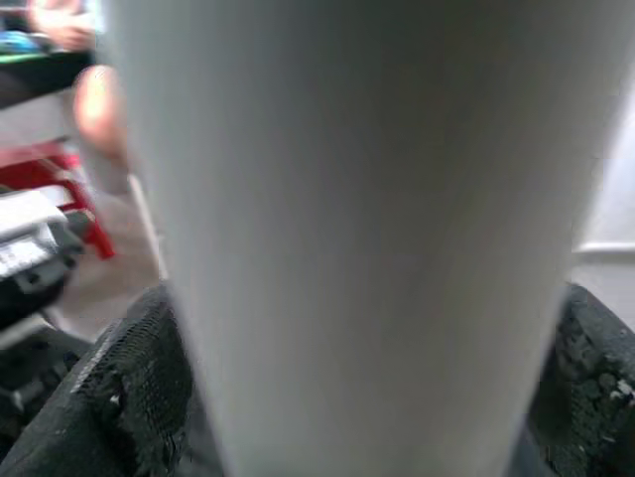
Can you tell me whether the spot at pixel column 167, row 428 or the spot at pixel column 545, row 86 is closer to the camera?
spot at pixel column 545, row 86
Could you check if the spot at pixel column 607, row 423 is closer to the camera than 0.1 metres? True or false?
true
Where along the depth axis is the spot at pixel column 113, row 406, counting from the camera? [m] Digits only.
0.060
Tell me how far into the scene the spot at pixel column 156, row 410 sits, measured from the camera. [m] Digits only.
0.067
